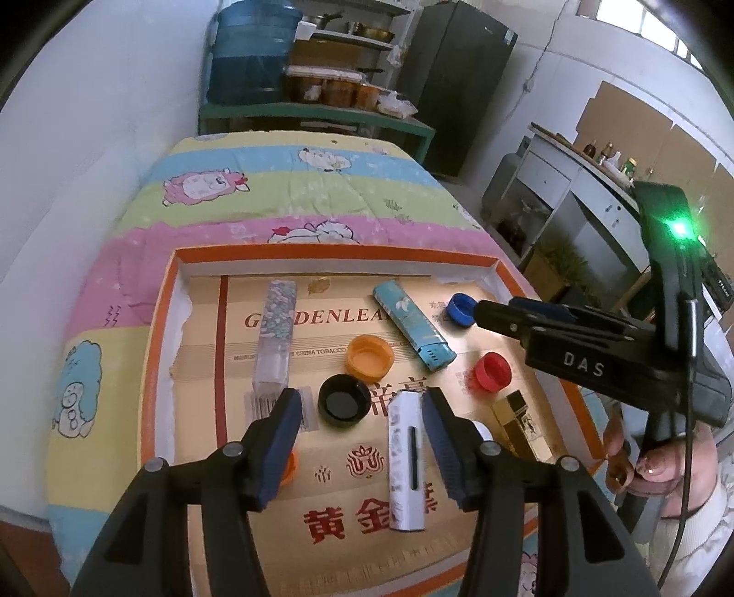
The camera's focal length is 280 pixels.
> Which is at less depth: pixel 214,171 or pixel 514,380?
pixel 514,380
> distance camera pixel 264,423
about 9.1cm
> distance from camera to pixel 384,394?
about 17.4cm
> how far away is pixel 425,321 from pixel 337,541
about 15.8cm
